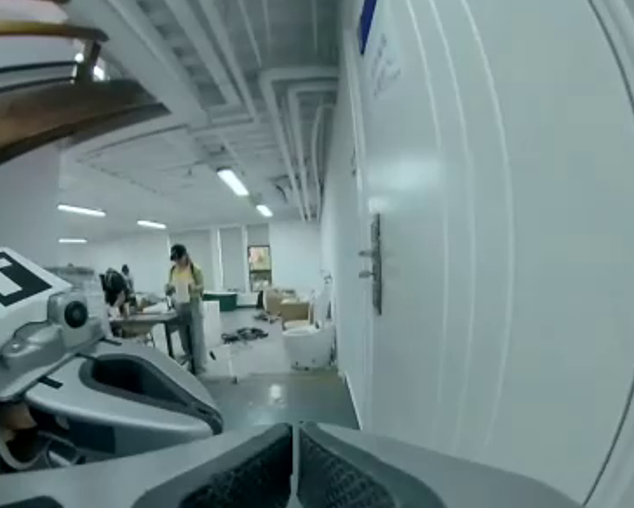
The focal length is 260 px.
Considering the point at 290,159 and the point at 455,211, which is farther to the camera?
the point at 290,159

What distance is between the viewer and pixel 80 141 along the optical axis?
6.573 feet

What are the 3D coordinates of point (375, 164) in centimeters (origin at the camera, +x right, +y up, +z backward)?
(21.1, 32.6, -93.8)

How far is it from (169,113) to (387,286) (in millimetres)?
2393

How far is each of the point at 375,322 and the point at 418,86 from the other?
79.3 centimetres

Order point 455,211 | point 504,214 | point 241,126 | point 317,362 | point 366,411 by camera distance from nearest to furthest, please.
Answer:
point 504,214, point 455,211, point 366,411, point 241,126, point 317,362

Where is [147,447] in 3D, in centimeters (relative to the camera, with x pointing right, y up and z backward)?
(-7.9, -8.8, -8.7)

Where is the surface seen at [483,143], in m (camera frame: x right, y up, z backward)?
(0.233, 0.160, -0.334)

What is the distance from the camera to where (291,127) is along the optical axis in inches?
99.16

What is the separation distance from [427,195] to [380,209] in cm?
37.0

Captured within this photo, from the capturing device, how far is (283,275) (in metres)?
4.771

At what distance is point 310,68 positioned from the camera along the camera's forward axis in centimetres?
167.0

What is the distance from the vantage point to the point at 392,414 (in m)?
0.728

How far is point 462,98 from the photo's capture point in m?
0.369

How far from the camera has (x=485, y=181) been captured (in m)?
0.339

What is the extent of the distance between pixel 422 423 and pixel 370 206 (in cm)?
79.9

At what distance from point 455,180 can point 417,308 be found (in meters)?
0.308

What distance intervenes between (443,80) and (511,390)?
498 millimetres

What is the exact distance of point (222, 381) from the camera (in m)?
2.078

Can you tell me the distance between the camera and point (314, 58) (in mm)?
1740

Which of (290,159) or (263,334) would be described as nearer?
(290,159)

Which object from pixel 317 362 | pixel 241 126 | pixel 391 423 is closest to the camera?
pixel 391 423

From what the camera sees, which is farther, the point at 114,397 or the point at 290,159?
the point at 290,159
